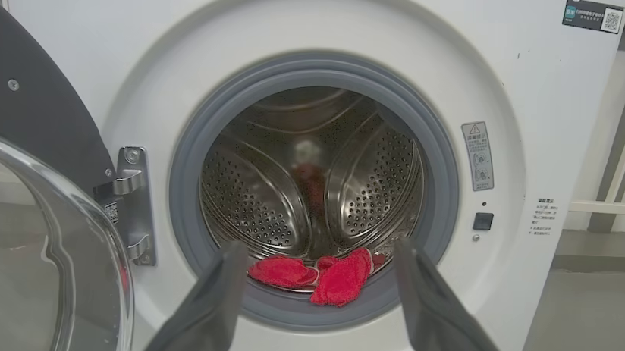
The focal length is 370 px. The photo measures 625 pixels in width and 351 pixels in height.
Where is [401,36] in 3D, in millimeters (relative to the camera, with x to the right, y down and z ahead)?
(87, -134, 362)

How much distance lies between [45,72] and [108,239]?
0.130 meters

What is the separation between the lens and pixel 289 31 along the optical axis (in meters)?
0.356

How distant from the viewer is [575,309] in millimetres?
1017

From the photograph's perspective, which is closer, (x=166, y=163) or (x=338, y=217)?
(x=166, y=163)

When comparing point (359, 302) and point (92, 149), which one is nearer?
point (92, 149)

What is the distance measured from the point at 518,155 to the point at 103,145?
1.344 feet

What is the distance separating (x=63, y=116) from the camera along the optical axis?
280mm

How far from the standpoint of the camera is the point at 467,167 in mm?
409

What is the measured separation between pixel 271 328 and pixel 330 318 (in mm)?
74

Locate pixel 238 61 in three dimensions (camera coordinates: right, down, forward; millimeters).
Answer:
(-70, -108, 362)

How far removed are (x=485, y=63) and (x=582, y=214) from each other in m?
1.507

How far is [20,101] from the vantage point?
0.247 meters

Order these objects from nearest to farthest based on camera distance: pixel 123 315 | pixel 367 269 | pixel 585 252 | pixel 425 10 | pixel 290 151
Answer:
pixel 123 315, pixel 425 10, pixel 367 269, pixel 290 151, pixel 585 252

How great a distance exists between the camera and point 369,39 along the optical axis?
0.362 metres

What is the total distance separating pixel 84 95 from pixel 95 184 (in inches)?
3.55

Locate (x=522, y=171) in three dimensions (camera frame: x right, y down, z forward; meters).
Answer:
(0.228, -0.004, 0.397)

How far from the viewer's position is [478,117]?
0.391 meters

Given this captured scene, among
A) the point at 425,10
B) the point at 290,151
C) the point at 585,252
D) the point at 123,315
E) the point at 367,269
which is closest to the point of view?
the point at 123,315

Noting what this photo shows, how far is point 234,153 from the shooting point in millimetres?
711

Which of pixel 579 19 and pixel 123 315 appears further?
pixel 579 19

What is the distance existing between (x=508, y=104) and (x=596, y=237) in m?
1.455

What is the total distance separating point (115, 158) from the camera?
0.380m
